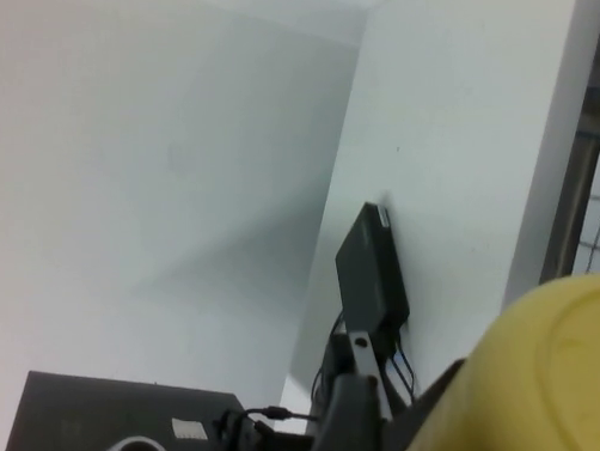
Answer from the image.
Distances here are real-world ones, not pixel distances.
From the spot at pixel 251,197 to the spot at pixel 37,245 it is 358 mm.
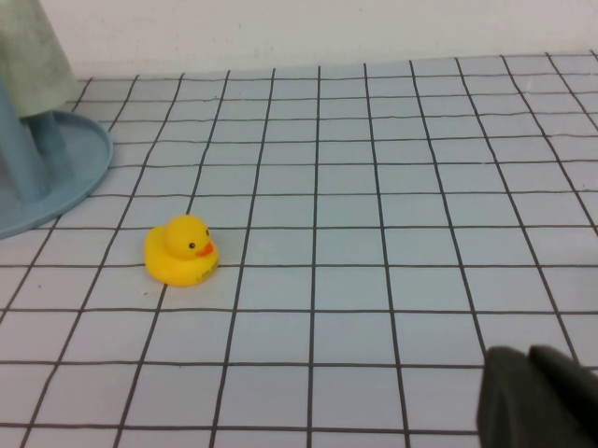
From the spot at pixel 459,283 to the spot at pixel 344,298 it is 63 mm.
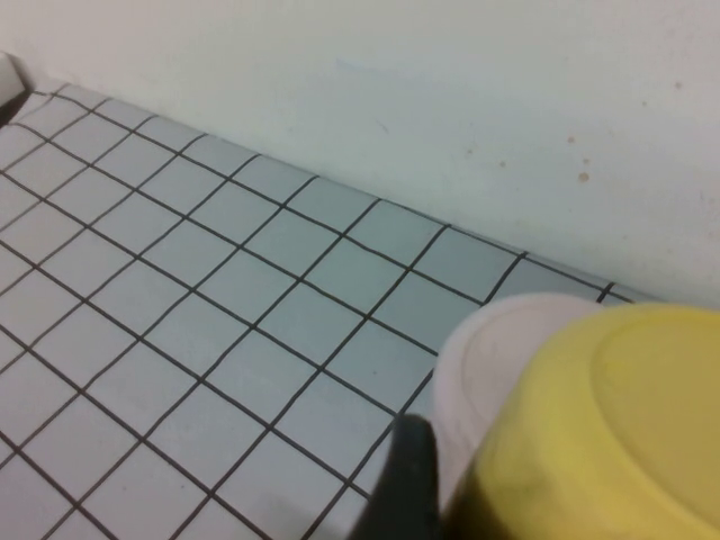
From the spot at pixel 179,330 to the spot at pixel 264,66 it is 162 mm.
